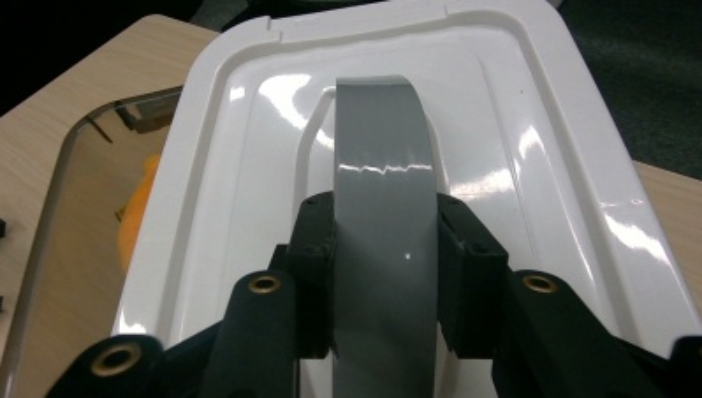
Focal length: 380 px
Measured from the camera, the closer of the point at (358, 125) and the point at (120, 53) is the point at (358, 125).
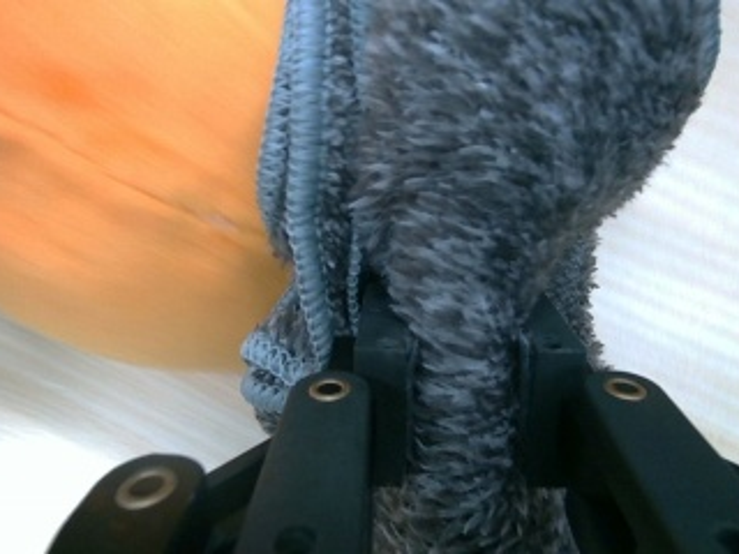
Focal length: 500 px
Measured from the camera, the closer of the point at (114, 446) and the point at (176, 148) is the point at (176, 148).
